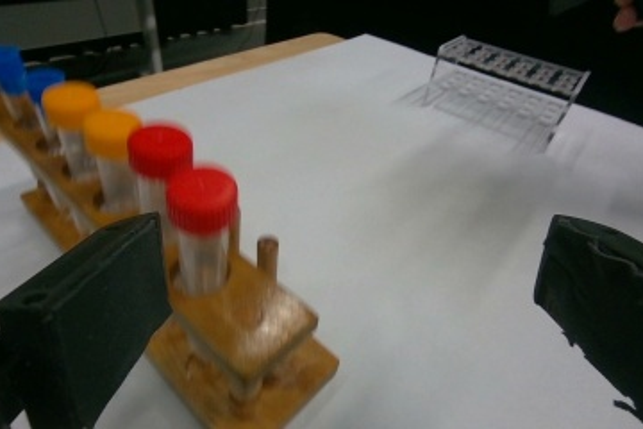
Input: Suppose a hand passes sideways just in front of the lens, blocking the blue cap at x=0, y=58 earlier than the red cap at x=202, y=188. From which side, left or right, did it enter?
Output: left
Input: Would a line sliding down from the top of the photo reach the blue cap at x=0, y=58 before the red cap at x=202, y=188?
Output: yes
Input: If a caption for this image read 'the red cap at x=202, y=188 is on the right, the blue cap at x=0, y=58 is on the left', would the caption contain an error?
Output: no
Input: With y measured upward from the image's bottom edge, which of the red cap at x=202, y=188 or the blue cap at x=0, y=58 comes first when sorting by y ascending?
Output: the red cap
